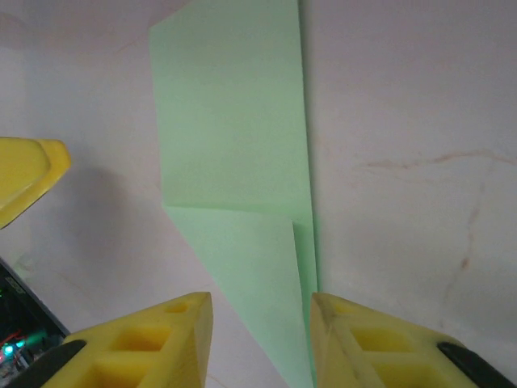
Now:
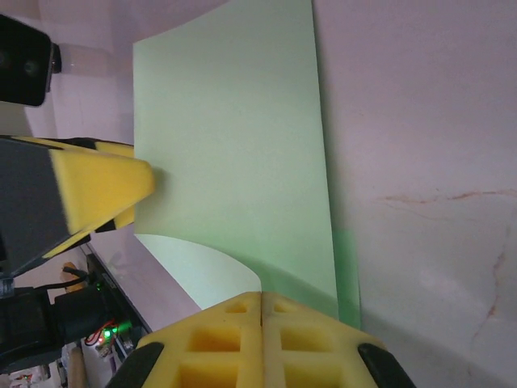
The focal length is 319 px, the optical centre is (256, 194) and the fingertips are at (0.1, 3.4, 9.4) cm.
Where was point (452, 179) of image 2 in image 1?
[434, 144]
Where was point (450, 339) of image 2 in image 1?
[424, 297]
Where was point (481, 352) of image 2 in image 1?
[452, 304]
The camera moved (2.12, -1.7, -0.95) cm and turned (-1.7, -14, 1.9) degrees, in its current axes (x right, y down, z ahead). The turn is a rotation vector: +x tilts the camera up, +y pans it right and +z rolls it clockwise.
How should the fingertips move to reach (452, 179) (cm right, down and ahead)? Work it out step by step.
In image 1: (434, 144)
Lens distortion: small
With the camera's turn undone = (434, 144) rotated by (1.7, 14, -1.9) degrees = (554, 115)
Shift in x = 554 - 452 = 102 px
Pixels from centre = 554 - 256 = 298 px
Depth = (focal length × move right - pixels from centre × move ahead) / shift = (319 × 2.12 - 298 × (-0.95)) / 102 = (676.28 - (-283.1)) / 102 = 959.38 / 102 = 9.4 cm
Right of the camera = (x - centre x) × depth / focal length = (452 - 256) × 9.4 / 319 = 5.8 cm
Down from the camera = (y - centre y) × depth / focal length = (179 - 194) × 9.4 / 319 = -0.4 cm
From the fingertips = (right, down, depth) - fingertips = (5.8, -0.4, 9.4) - (0.1, 3.4, 9.4) = (5.7, -3.8, 0.0) cm
Between the fingers? no
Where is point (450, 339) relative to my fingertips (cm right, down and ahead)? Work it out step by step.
In image 1: (424, 297)
Lens distortion: small
With the camera's turn undone = (424, 297) rotated by (1.7, 14, -1.9) degrees = (543, 297)
Shift in x = 543 - 450 = 93 px
Pixels from centre = 543 - 256 = 287 px
Depth = (focal length × move right - pixels from centre × move ahead) / shift = (319 × 2.12 - 287 × (-0.95)) / 93 = (676.28 - (-272.65)) / 93 = 948.93 / 93 = 10.2 cm
Right of the camera = (x - centre x) × depth / focal length = (450 - 256) × 10.2 / 319 = 6.2 cm
Down from the camera = (y - centre y) × depth / focal length = (339 - 194) × 10.2 / 319 = 4.6 cm
From the fingertips = (right, down, depth) - fingertips = (6.2, 4.6, 10.2) - (0.1, 3.4, 9.4) = (6.1, 1.2, 0.8) cm
Between the fingers? no
